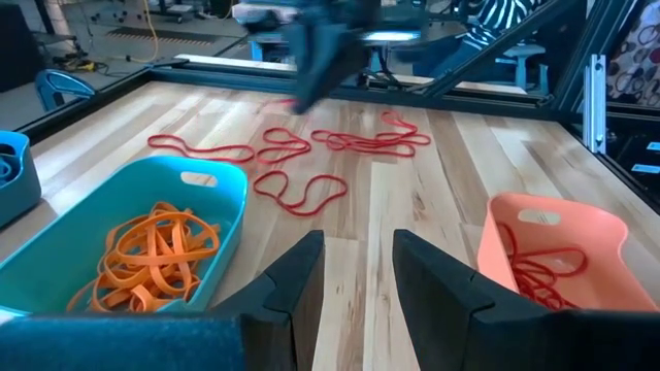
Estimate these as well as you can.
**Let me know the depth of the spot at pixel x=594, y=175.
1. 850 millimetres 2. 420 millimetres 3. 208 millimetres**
2. 420 millimetres

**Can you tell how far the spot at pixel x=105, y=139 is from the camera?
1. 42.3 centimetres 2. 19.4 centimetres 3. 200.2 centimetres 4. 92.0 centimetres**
1. 42.3 centimetres

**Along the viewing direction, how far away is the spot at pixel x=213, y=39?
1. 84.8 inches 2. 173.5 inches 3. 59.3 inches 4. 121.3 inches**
2. 173.5 inches

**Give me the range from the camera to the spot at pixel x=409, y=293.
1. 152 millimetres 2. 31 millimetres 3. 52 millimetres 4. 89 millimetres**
4. 89 millimetres

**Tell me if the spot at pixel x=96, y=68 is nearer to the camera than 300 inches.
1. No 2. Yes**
2. Yes

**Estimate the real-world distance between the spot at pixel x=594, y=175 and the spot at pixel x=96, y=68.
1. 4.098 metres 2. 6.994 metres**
1. 4.098 metres

